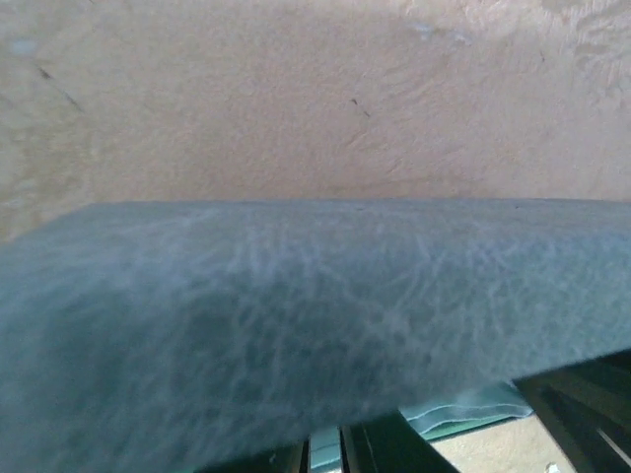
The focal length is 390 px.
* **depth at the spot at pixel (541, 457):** 18.1 cm.
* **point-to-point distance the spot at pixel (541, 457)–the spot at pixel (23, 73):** 24.5 cm.
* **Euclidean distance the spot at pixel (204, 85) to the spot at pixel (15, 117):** 4.5 cm.
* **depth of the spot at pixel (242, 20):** 10.7 cm.
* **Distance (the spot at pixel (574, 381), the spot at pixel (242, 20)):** 14.1 cm.
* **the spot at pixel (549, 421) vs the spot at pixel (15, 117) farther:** The spot at pixel (549, 421).
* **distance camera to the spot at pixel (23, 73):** 8.9 cm.
